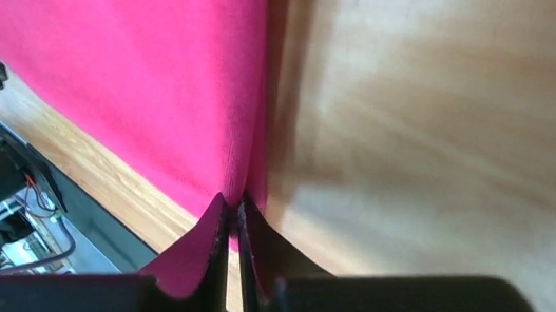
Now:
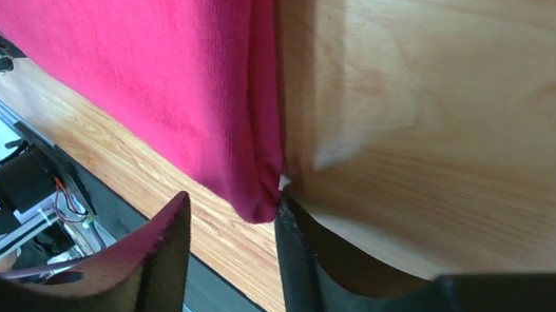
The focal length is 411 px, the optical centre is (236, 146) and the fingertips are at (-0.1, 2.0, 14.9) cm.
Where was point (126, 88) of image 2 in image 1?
[132, 136]
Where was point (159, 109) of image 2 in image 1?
[164, 160]
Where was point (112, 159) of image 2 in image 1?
[93, 170]
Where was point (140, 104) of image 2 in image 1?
[145, 152]
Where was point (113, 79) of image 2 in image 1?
[119, 127]
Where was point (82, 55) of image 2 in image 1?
[89, 100]
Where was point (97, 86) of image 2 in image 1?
[101, 128]
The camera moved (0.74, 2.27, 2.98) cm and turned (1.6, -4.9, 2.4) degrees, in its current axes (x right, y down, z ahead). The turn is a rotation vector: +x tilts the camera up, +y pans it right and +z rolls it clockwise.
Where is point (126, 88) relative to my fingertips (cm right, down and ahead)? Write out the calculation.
Match in image 1: (132, 136)
Lens distortion: small
Without the rotation = (132, 136) rotated by (-1.6, 4.9, -2.4) degrees = (169, 151)
Parallax in y = 151 − 88 = 63 px
Pixels from centre = 151 − 146 = 5 px
Depth = (focal length × move down − pixels from centre × move ahead) ÷ parallax = (411 × 2.27 − 5 × 2.98) ÷ 63 = (932.97 − 14.9) ÷ 63 = 918.07 ÷ 63 = 14.6 cm
Right of the camera = (x − centre x) × depth ÷ focal length = (126 − 236) × 14.6 ÷ 411 = -3.9 cm
Down from the camera = (y − centre y) × depth ÷ focal length = (88 − 146) × 14.6 ÷ 411 = -2.1 cm
From the fingertips = (right, down, depth) − fingertips = (-3.9, -2.1, 14.6) − (-0.1, 2.0, 14.9) = (-3.8, -4.1, -0.3) cm
Between the fingers? no
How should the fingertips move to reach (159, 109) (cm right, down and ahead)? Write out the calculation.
Match in image 1: (164, 160)
Lens distortion: small
Without the rotation = (164, 160) rotated by (-1.6, 4.9, -2.4) degrees = (201, 174)
Parallax in y = 174 − 109 = 65 px
Pixels from centre = 174 − 146 = 28 px
Depth = (focal length × move down − pixels from centre × move ahead) ÷ parallax = (411 × 2.27 − 28 × 2.98) ÷ 65 = (932.97 − 83.44) ÷ 65 = 849.53 ÷ 65 = 13.1 cm
Right of the camera = (x − centre x) × depth ÷ focal length = (159 − 236) × 13.1 ÷ 411 = -2.5 cm
Down from the camera = (y − centre y) × depth ÷ focal length = (109 − 146) × 13.1 ÷ 411 = -1.2 cm
From the fingertips = (right, down, depth) − fingertips = (-2.5, -1.2, 13.1) − (-0.1, 2.0, 14.9) = (-2.4, -3.2, -1.8) cm
Between the fingers? no
